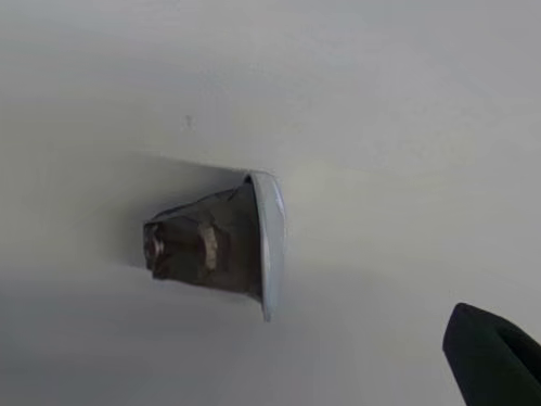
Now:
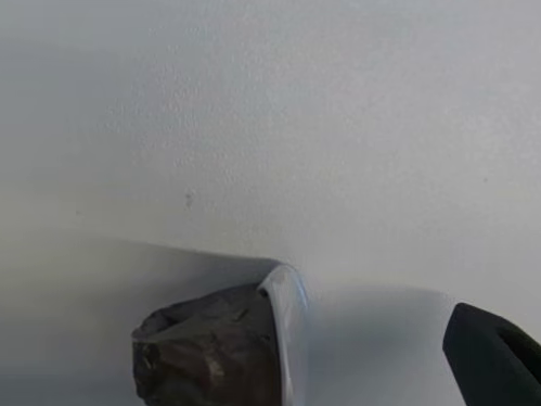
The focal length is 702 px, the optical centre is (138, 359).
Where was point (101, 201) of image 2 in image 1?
[117, 120]
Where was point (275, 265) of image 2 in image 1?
[260, 172]
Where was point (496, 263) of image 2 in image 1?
[440, 180]
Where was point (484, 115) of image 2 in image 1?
[427, 55]
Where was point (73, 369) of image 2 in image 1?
[91, 264]
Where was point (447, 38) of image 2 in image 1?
out of view
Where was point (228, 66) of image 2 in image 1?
[221, 11]
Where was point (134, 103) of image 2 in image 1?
[146, 40]
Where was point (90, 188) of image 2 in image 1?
[109, 109]
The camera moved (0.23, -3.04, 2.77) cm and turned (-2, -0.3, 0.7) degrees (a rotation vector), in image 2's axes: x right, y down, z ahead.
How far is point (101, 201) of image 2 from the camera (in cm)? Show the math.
Same point in image 1: (117, 120)
Lens distortion: small
With the camera's turn undone = (117, 120) rotated by (2, 0.3, -0.7) degrees = (117, 93)
Disparity in y = 93 - 201 = -108 px
Pixels from centre = 93 - 359 = -266 px
Depth = (focal length * move down - pixels from centre * move ahead) / disparity = (702 * (-3.04) - (-266) * 2.77) / (-108) = (-2134.08 - (-736.82)) / (-108) = -1397.26 / (-108) = 12.9 cm
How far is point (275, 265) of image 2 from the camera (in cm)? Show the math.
Same point in image 1: (260, 172)
Lens distortion: small
With the camera's turn undone = (260, 172) rotated by (2, 0.3, -0.7) degrees = (263, 144)
Disparity in y = 144 - 265 = -121 px
Pixels from centre = 144 - 359 = -215 px
Depth = (focal length * move down - pixels from centre * move ahead) / disparity = (702 * (-3.04) - (-215) * 2.77) / (-121) = (-2134.08 - (-595.55)) / (-121) = -1538.53 / (-121) = 12.7 cm
